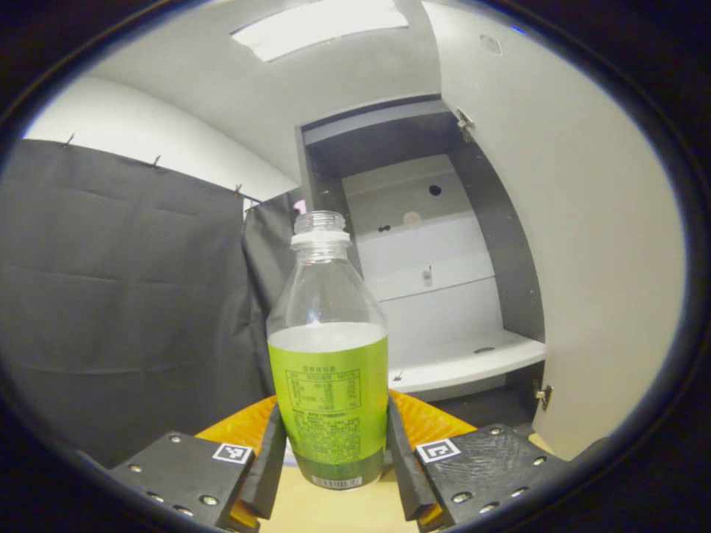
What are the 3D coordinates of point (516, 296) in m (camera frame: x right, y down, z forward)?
(0.371, 0.075, 0.446)

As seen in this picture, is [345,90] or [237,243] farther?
[345,90]

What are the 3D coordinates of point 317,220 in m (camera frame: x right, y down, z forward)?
(-0.018, -0.025, 0.112)

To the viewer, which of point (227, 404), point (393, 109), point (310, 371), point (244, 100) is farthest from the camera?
point (244, 100)

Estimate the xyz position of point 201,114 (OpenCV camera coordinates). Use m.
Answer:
(-1.371, -1.644, 1.402)

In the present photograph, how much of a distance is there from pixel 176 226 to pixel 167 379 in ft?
2.54

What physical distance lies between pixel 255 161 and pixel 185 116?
97.9cm

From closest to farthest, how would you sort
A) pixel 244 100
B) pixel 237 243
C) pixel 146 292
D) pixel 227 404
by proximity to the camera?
pixel 146 292
pixel 227 404
pixel 237 243
pixel 244 100

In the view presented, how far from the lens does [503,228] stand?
17.55 inches

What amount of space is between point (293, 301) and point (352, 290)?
0.089ft

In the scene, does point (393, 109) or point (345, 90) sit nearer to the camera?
point (393, 109)

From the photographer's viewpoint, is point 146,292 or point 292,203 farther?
point 292,203

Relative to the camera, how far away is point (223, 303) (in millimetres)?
978

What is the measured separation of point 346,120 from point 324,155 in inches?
5.04

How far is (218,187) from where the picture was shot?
1.19 metres

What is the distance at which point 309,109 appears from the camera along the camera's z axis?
173.0cm

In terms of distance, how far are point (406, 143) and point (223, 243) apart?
3.382 feet

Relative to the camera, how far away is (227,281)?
104.5cm

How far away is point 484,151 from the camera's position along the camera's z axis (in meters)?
0.35

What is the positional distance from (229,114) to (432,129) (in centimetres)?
209.0

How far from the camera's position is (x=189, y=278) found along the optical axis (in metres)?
0.85

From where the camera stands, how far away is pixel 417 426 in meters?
0.08

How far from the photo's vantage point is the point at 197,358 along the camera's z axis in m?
0.75
